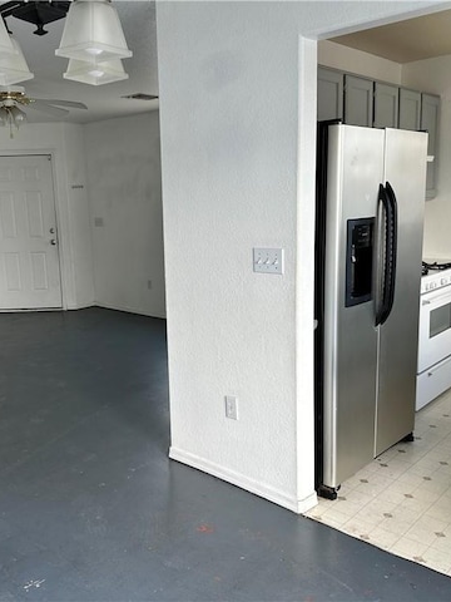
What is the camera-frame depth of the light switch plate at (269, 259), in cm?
251.0
